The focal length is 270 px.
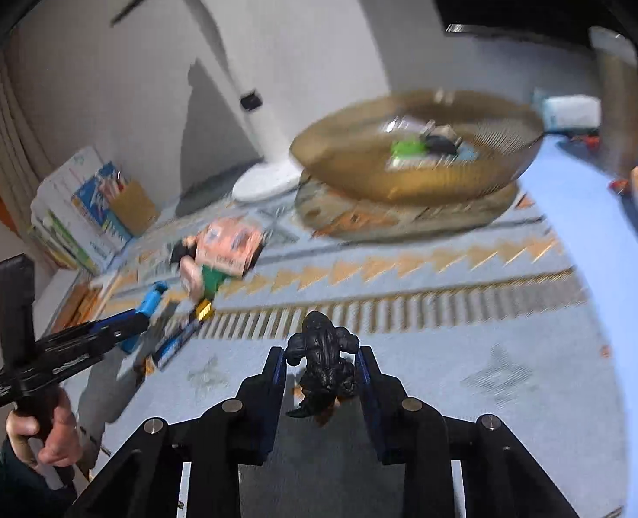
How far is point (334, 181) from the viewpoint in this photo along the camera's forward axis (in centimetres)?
19.9

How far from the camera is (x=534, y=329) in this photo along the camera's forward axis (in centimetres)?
11.6

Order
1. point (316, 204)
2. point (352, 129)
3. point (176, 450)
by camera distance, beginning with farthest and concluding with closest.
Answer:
point (352, 129)
point (316, 204)
point (176, 450)

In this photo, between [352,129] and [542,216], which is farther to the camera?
[352,129]

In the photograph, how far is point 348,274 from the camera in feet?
0.67

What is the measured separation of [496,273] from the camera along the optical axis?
154mm

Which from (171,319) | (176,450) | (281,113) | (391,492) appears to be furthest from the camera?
(281,113)

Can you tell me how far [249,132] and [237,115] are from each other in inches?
1.74

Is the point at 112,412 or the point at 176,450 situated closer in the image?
the point at 176,450

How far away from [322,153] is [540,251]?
0.826ft

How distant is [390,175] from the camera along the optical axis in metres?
0.16

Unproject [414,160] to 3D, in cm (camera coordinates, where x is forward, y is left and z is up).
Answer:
(28.6, -11.1, 11.8)

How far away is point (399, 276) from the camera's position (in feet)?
0.61

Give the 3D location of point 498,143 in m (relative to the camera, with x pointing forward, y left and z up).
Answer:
(0.251, -0.218, 0.148)

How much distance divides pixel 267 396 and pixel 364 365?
4.3cm

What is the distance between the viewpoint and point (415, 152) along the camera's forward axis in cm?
28.5

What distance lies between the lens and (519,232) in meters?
0.17

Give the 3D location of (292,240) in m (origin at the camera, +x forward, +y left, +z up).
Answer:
(0.267, 0.027, 0.019)

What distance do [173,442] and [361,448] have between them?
0.312ft

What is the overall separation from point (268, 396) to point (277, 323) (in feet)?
0.38

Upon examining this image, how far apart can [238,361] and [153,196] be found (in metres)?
0.61

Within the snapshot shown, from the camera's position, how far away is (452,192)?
165mm
